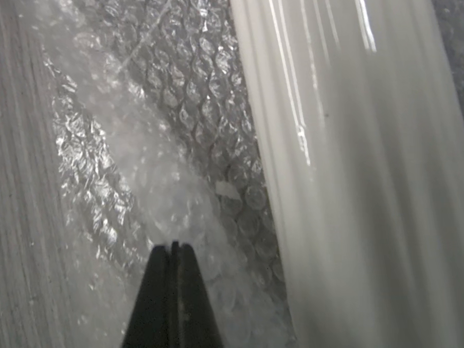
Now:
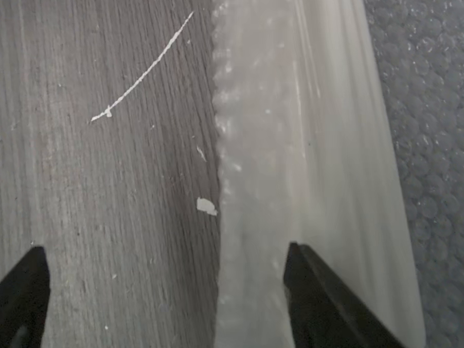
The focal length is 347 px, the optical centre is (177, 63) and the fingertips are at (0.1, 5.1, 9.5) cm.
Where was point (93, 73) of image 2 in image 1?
[83, 47]
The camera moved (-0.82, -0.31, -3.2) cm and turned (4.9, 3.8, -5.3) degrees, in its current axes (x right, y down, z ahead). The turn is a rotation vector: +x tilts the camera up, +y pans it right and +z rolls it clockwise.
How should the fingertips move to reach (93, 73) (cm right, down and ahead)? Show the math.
In image 1: (83, 47)
Lens distortion: small
Without the rotation = (83, 47) rotated by (-4.9, -3.8, 5.3) degrees = (59, 67)
Shift in x = 59 - 93 = -34 px
Pixels from centre = 59 - 177 = -118 px
Depth = (focal length · move right - pixels from centre · move ahead) / shift = (347 · (-0.82) - (-118) · (-3.2)) / (-34) = (-284.54 - 377.6) / (-34) = -662.14 / (-34) = 19.5 cm
Right of the camera = (x - centre x) · depth / focal length = (93 - 177) · 19.5 / 347 = -4.7 cm
Down from the camera = (y - centre y) · depth / focal length = (73 - 63) · 19.5 / 347 = 0.6 cm
From the fingertips = (right, down, depth) - fingertips = (-4.7, 0.6, 19.5) - (0.1, 5.1, 9.5) = (-4.8, -4.5, 10.0) cm
If I closed now, would that point be between the fingertips? no
